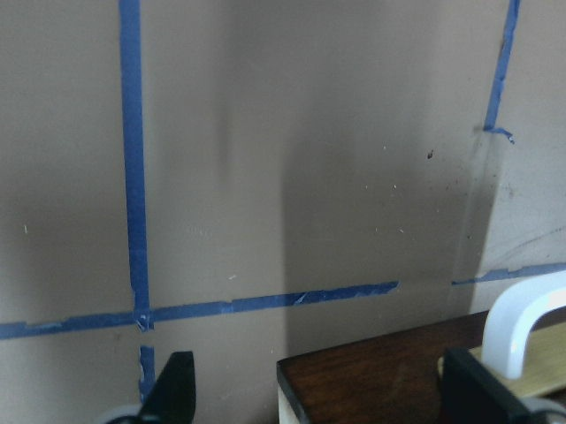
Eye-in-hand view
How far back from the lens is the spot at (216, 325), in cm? 27
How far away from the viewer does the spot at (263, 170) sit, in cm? 25
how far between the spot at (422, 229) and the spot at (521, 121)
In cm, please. 11
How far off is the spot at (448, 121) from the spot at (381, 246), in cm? 10
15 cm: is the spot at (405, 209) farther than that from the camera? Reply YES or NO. YES
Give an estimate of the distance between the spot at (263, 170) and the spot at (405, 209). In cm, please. 12
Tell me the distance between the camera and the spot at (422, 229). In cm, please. 31
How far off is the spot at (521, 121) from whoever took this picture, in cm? 31
